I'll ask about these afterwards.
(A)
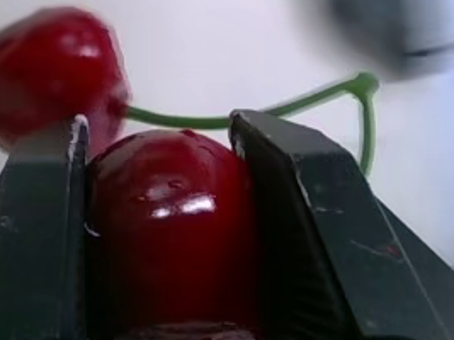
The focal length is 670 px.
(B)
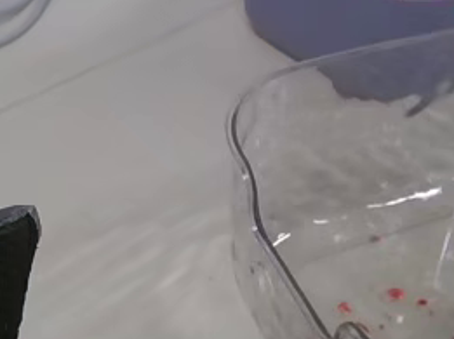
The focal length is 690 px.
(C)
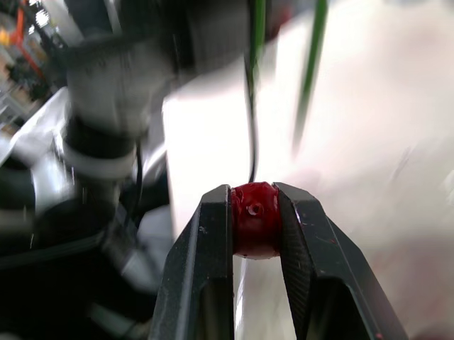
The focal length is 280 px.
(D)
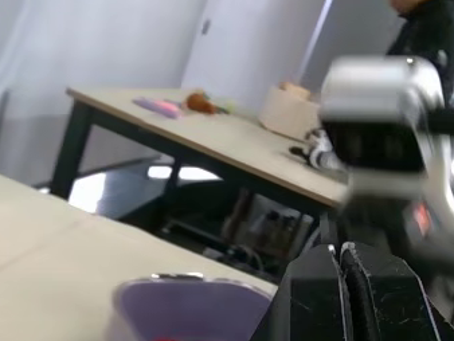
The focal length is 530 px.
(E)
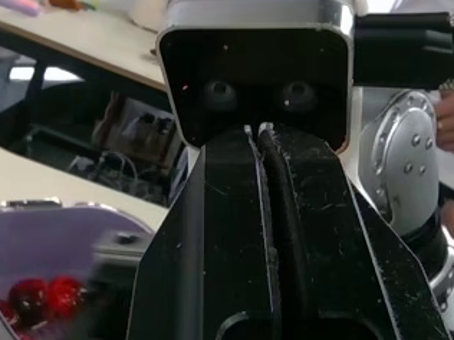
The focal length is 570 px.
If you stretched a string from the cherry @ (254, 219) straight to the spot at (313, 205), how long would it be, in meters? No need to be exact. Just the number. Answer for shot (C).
0.02
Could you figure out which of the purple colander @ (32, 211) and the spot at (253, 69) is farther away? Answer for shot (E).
purple colander @ (32, 211)
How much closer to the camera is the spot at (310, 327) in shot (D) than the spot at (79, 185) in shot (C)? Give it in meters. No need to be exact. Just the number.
0.18
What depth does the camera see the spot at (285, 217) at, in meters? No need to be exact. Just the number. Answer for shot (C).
0.08
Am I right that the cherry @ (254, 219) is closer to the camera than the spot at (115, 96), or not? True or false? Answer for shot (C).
True
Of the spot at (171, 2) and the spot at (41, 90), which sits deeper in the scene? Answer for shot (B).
spot at (171, 2)
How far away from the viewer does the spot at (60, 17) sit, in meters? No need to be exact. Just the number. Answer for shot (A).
0.10
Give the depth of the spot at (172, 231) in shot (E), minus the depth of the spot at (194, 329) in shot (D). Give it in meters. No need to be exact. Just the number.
-0.37
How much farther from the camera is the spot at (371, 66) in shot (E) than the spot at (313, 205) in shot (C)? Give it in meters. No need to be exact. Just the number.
0.05
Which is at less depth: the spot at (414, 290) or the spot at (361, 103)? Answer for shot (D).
spot at (414, 290)
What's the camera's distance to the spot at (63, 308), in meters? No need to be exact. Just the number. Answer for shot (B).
0.26
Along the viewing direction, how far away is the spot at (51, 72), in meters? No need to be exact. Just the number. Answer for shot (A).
0.10
